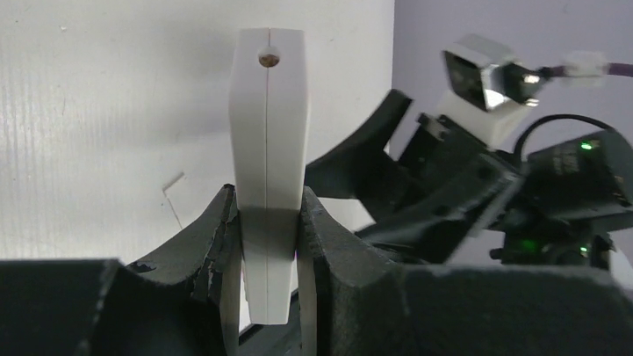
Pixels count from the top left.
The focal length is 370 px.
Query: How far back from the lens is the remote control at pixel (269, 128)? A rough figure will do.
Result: Its depth is about 0.09 m.
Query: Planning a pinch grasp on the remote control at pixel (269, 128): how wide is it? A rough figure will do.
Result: It's about 0.02 m across.
